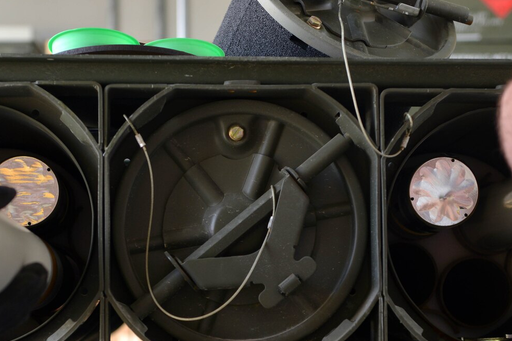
distance the wire lanyard cable at pixel 148,240 to the detached container lid at pixel 355,7 - 28.9 centimetres.
measured depth of the wire lanyard cable at pixel 148,240 - 80.4 centimetres.
Euclidean the point at 0,85–the point at 452,247 - 43.4 centimetres.
the detached container lid at pixel 355,7 z-depth - 88.1 centimetres.
